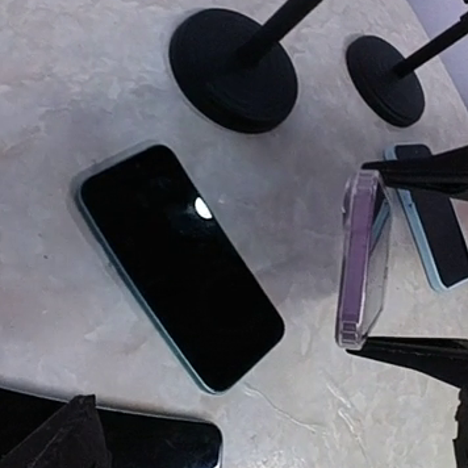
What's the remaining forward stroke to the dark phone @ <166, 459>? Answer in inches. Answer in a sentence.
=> The fingertips would draw even with the dark phone @ <166, 459> after a forward move of 2.6 in.
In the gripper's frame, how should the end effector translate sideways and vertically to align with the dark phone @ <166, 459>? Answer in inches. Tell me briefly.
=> Move 2.3 in to the left and 5.2 in down.
